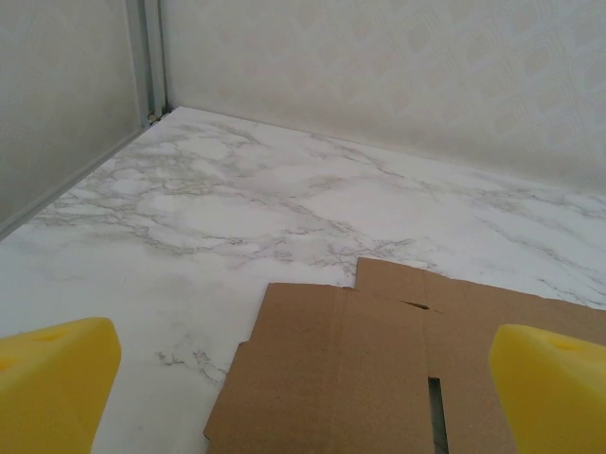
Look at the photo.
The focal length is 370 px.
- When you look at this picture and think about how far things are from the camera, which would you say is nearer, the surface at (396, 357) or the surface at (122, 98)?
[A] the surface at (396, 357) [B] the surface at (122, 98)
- A
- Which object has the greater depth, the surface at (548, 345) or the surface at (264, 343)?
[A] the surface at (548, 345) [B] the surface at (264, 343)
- B
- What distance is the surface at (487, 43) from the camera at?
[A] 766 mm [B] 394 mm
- B
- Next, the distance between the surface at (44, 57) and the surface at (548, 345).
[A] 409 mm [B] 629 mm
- A
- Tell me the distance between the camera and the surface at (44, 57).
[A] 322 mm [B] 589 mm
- A
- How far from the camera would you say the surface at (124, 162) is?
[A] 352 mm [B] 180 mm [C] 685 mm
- A
